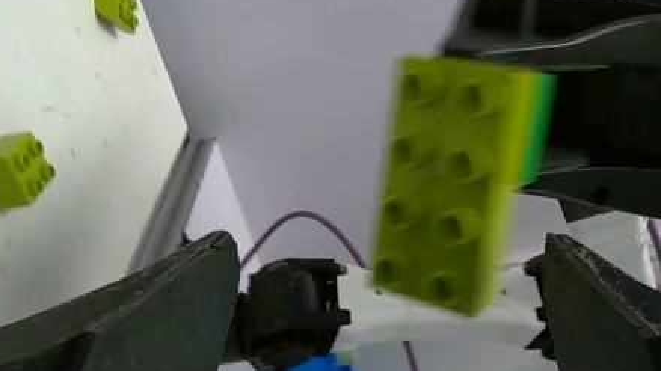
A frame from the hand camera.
Prompt: If the hand sits mid-frame, which side of it, left or right, has more room to spare because of the yellow-green lego located at [14, 171]?
Response: right

Prompt: If the gripper pushed the yellow-green lego located at [14, 171] sideways away from itself, which way would the yellow-green lego located at [14, 171] slide, left or right, from the camera's view?
Response: left

Prompt: In a vertically flipped version of this photo, is the green lego located at [470, 118] on the left or right?
Response: right

